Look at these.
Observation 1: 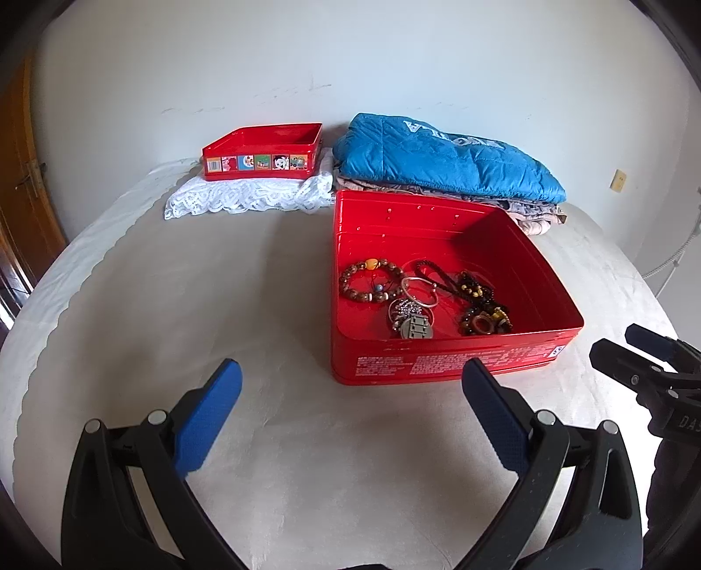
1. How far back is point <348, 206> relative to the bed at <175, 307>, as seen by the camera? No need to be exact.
9 centimeters
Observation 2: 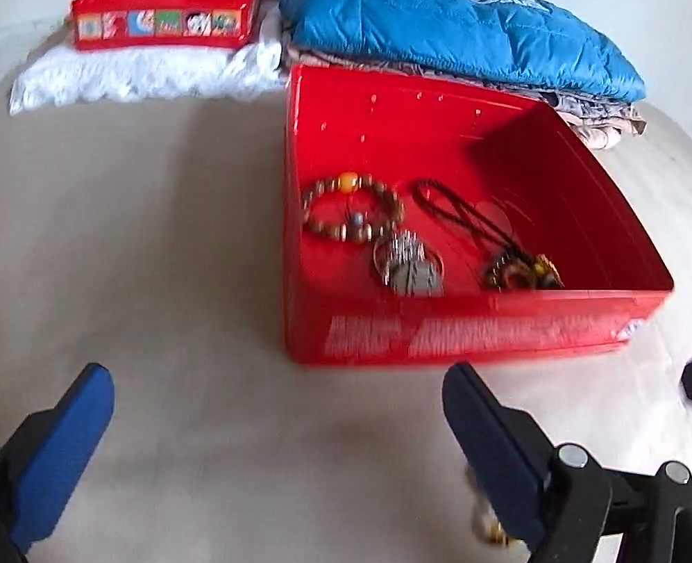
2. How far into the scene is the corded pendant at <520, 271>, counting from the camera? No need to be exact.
29 centimeters
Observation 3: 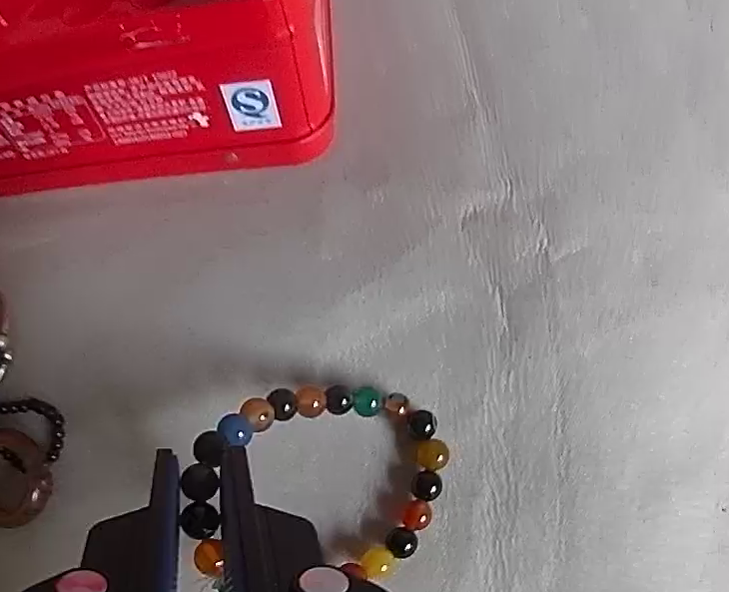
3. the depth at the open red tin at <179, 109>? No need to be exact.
17 centimeters
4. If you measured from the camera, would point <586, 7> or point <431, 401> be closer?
Point <431, 401>
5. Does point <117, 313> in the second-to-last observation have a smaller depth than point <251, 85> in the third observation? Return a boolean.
False
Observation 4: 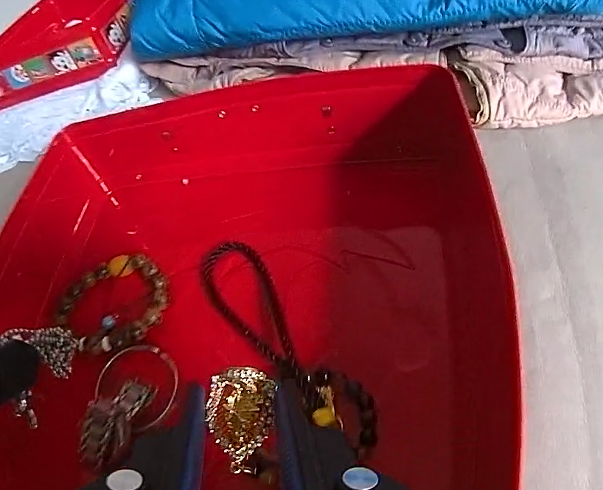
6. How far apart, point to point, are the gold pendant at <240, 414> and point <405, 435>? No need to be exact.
9 centimeters
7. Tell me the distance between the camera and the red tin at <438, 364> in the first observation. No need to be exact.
20 centimeters
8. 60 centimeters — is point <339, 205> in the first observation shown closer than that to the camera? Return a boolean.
True
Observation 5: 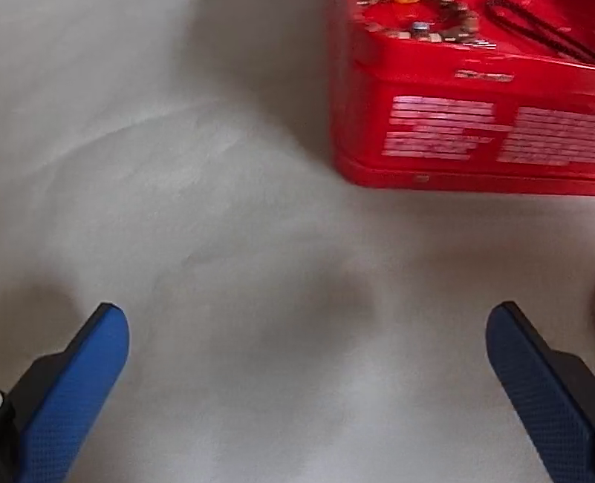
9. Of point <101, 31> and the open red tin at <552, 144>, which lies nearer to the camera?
The open red tin at <552, 144>
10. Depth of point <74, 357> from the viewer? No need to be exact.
9 centimeters
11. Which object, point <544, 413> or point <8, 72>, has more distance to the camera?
Point <8, 72>
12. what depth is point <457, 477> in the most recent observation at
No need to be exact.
12 centimeters
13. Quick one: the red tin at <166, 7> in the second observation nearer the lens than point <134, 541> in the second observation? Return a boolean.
False
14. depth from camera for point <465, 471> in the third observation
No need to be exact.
15 centimeters
